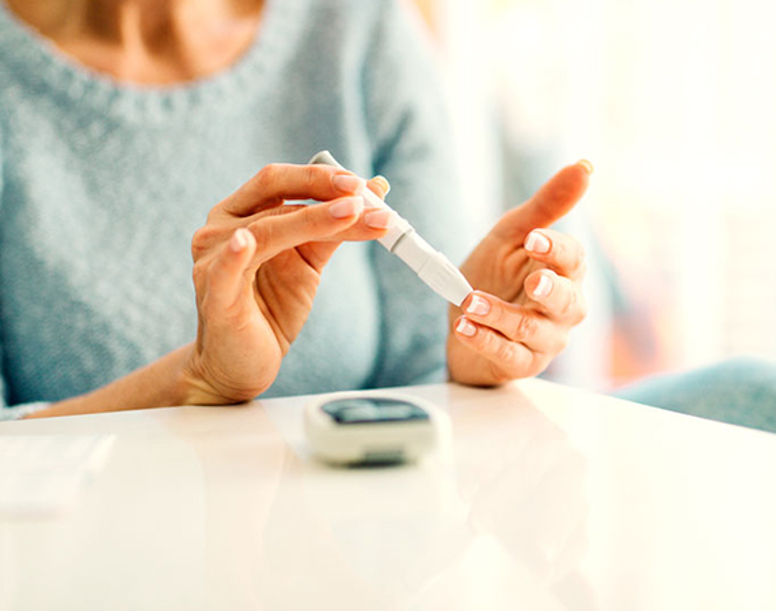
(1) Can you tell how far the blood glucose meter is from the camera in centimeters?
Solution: 50.8 centimetres
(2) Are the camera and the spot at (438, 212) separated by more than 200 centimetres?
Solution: no
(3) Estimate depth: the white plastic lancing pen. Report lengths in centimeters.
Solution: 62.2 centimetres
